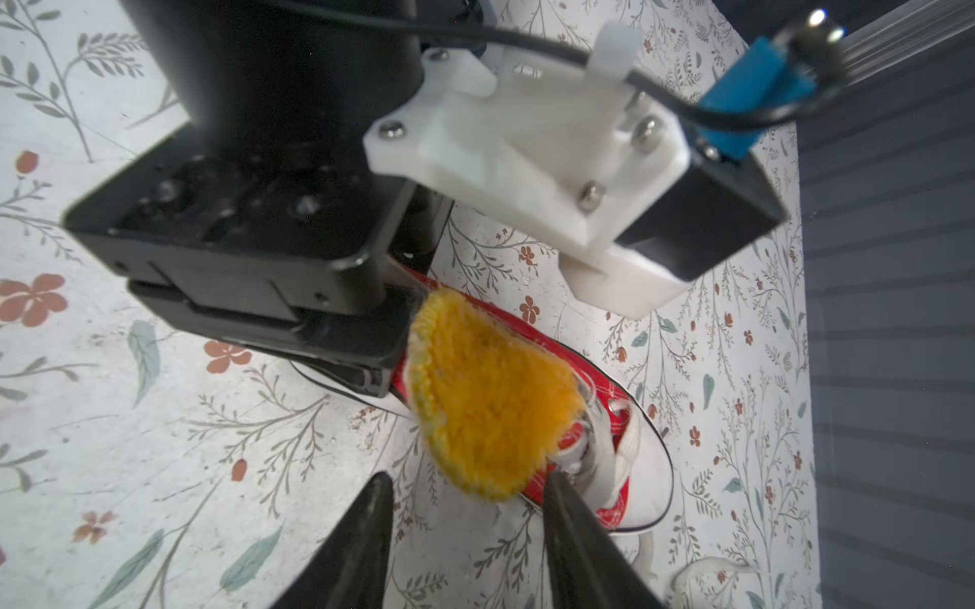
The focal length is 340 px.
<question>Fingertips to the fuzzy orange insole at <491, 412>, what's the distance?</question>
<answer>2.5 cm.</answer>
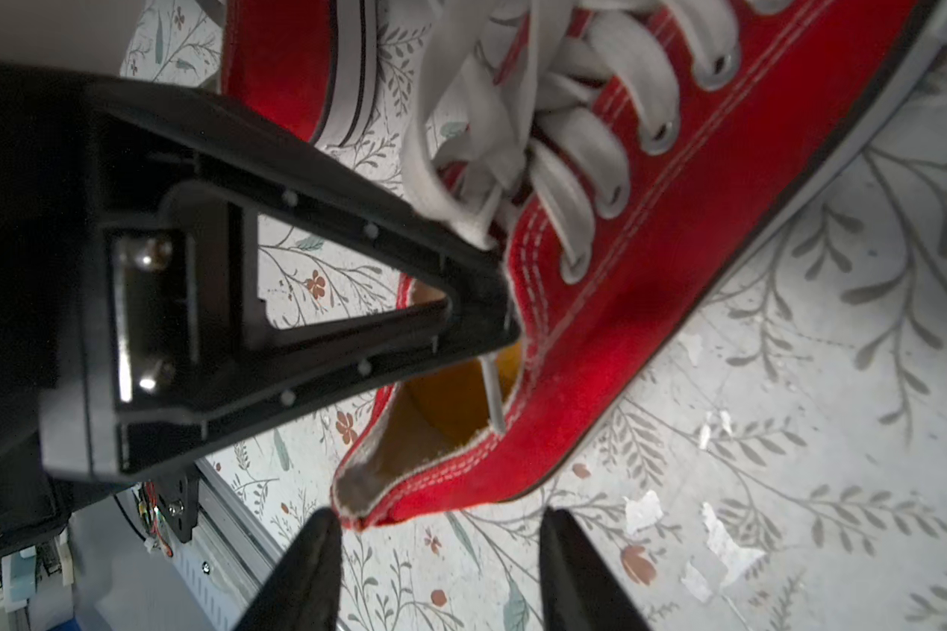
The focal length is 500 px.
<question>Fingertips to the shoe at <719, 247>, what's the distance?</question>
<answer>8.4 cm.</answer>
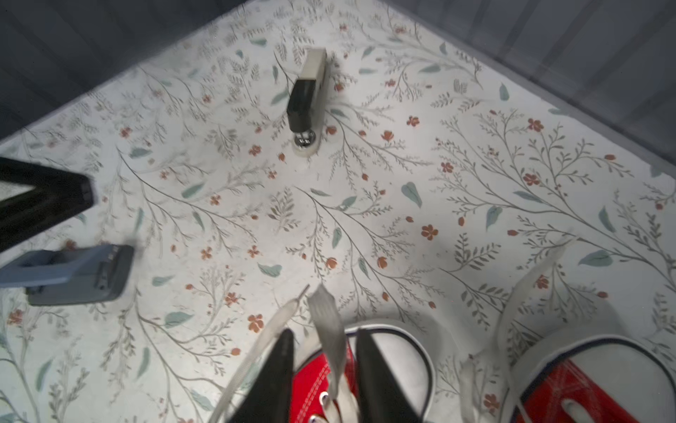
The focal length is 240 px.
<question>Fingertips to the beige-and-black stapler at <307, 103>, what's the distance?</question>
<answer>23.2 cm.</answer>
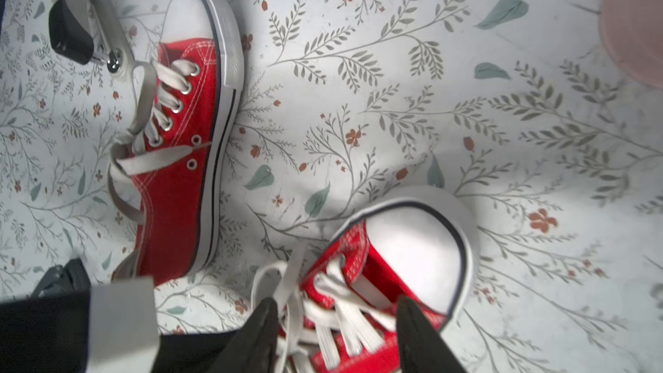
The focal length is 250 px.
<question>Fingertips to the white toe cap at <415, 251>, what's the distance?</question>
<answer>6.0 cm.</answer>
